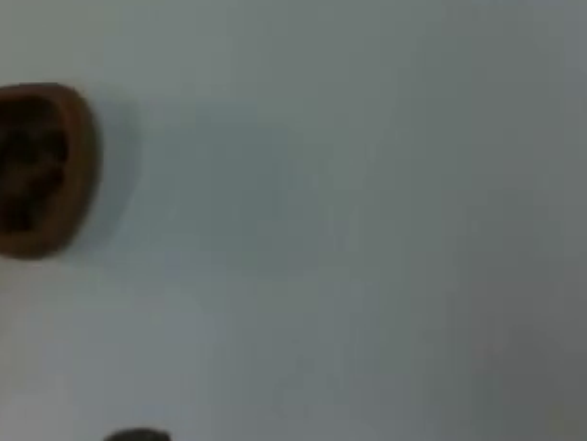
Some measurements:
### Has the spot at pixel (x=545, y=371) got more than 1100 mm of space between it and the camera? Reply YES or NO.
NO

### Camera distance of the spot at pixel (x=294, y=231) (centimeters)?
47.9 cm

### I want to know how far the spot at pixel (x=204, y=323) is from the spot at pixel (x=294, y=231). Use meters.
0.053 m

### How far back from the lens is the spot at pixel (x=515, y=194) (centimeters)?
47.5 cm

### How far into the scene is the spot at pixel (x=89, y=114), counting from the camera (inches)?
19.2 in

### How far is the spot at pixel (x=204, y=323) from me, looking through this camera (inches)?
18.4 in

